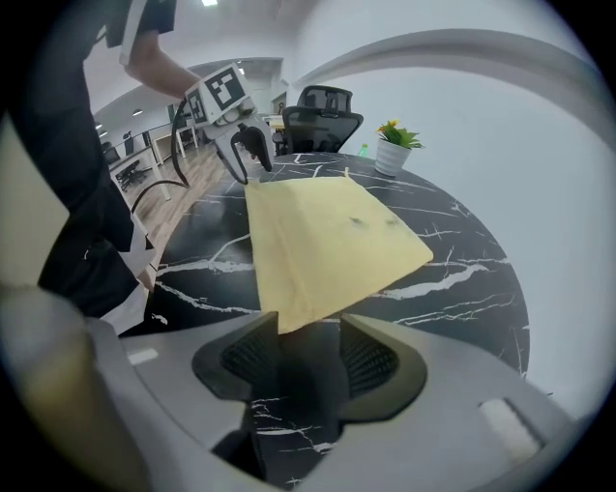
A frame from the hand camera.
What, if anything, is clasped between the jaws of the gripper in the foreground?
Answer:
The jaws are open, and nothing is clasped between them.
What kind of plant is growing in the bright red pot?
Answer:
The pot is white, not red.
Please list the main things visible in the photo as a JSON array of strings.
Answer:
["yellow cloth", "table", "potted plant", "office chair", "person", "gripper in the foreground", "second gripper with square markers"]
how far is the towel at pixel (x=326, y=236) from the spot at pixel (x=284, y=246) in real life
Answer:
5.8 cm
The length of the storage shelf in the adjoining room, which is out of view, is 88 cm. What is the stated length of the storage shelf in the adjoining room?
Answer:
The storage shelf is stated to be 88 cm long.
